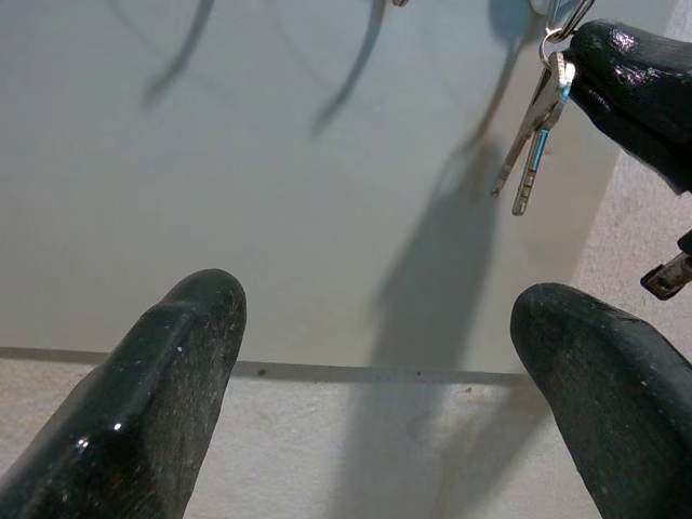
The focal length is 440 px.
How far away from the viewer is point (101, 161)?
0.169 metres

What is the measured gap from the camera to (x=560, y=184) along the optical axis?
0.209m

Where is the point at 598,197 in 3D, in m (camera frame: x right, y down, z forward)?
(0.122, -0.031, 0.217)

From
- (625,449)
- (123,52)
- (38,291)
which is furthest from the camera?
(38,291)

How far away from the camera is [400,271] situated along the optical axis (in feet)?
0.690

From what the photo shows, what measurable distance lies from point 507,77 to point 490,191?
49 mm

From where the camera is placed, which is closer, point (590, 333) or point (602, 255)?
point (590, 333)

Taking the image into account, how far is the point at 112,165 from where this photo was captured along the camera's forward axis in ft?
0.560

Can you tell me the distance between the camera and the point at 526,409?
0.875ft

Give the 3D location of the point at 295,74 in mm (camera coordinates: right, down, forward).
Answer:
(-22, -72, 170)

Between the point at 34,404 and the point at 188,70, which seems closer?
the point at 188,70

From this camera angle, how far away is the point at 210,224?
0.607 feet

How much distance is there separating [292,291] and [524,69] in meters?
0.140

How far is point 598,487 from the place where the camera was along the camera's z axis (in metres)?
0.073

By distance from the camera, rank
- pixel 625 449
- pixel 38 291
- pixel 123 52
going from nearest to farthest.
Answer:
pixel 625 449 → pixel 123 52 → pixel 38 291

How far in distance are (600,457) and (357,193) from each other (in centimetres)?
14.0

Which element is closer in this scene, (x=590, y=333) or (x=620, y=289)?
(x=590, y=333)

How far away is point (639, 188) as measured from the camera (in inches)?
8.71

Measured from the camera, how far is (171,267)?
0.189 meters

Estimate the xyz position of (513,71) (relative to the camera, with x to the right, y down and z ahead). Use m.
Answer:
(0.068, -0.079, 0.184)

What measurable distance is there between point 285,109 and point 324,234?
2.16 inches

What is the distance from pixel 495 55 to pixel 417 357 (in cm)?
14.9

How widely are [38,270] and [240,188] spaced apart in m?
0.091
